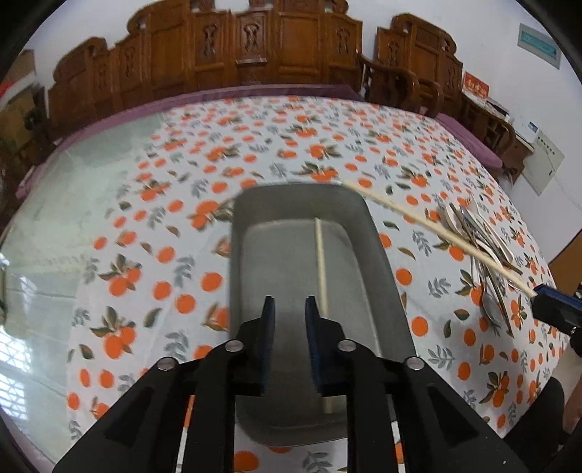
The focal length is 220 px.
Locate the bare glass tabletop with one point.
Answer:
(73, 189)

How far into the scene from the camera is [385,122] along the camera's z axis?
0.463 meters

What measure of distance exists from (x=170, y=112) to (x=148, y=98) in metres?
0.765

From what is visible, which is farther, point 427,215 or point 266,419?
point 427,215

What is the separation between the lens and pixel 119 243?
219 millimetres

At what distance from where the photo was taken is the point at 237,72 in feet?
2.849

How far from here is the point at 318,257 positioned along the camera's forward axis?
22.3cm

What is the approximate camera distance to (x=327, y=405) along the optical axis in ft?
0.476

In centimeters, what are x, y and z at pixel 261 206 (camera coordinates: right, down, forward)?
(-3.0, -4.1, 22.3)

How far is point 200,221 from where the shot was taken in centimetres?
24.5

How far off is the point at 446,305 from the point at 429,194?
7.49 inches

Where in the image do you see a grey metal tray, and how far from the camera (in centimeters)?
[378,255], 17.8 centimeters

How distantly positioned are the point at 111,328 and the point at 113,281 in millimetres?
56

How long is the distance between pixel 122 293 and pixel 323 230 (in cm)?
23.2

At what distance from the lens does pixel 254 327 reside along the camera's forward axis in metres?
0.097

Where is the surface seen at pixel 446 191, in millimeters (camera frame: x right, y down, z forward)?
(277, -100, 318)

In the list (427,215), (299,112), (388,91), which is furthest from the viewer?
(388,91)

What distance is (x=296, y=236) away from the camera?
0.772 feet

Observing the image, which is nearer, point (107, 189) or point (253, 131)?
point (107, 189)
